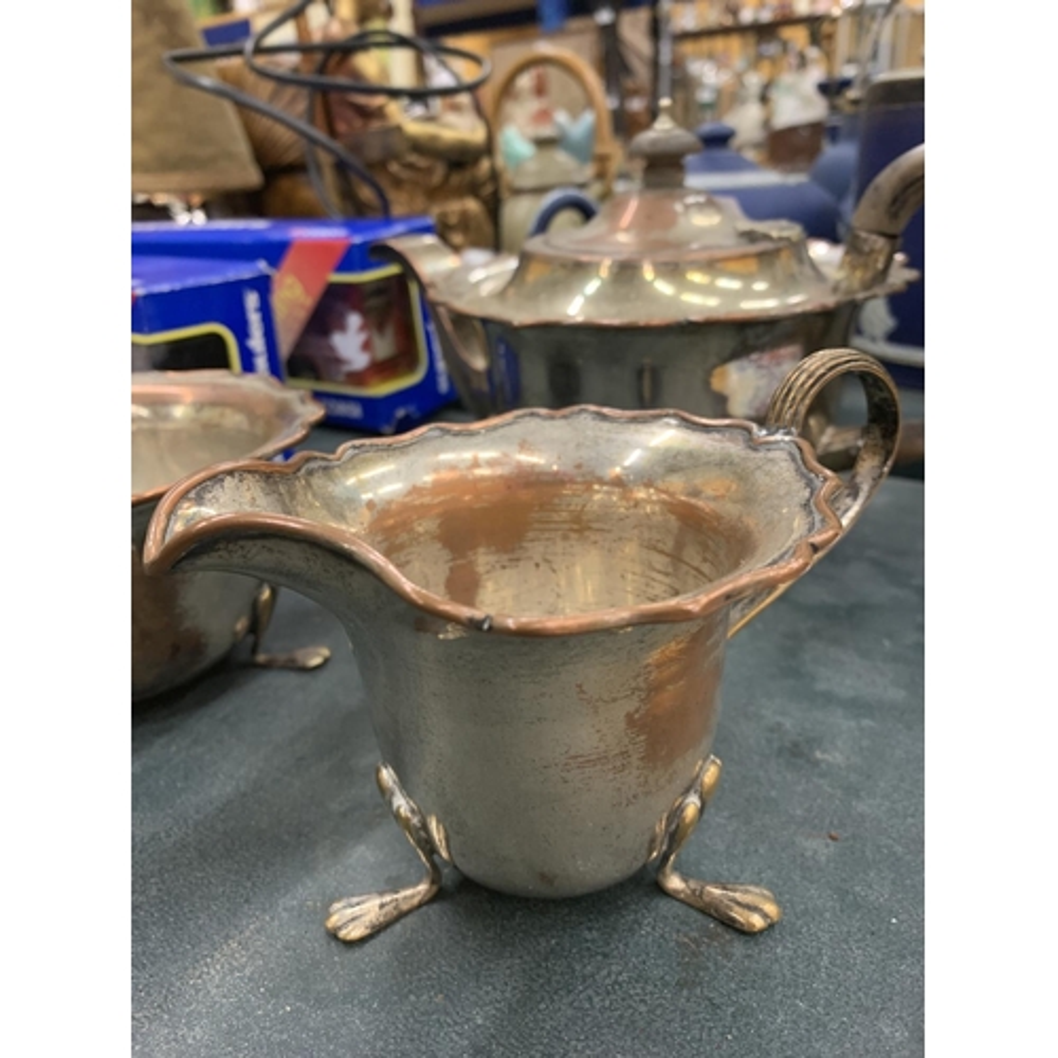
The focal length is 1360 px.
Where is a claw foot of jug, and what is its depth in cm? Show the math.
Location: (712, 894)
Opposite edges: (680, 803), (743, 932)
Apparent size = √((743 - 680)² + (932 - 803)²) = 144 px
Physical size ≈ 2.9 cm
Distance from the camera = focal length × physical size / apparent size = 1360 × 2.9 / 144 = 27.4 cm
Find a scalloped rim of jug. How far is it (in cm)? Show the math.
Location: (500, 621)
Opposite edges: (151, 525), (836, 538)
Apparent size = √((836 - 151)² + (538 - 525)²) = 685 px
Physical size ≈ 10.9 cm
Distance from the camera = focal length × physical size / apparent size = 1360 × 10.9 / 685 = 21.6 cm
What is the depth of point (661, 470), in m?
0.28
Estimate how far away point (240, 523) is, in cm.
22.0
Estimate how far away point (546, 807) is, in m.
0.24
